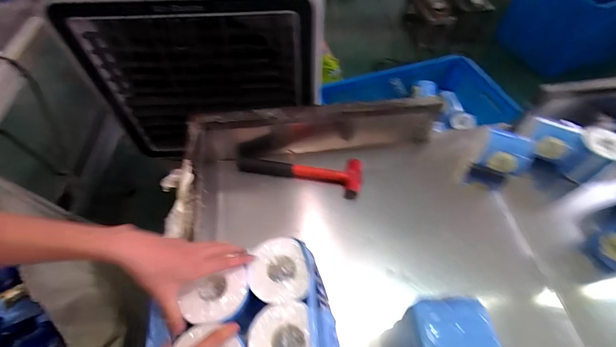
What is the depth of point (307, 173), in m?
0.795
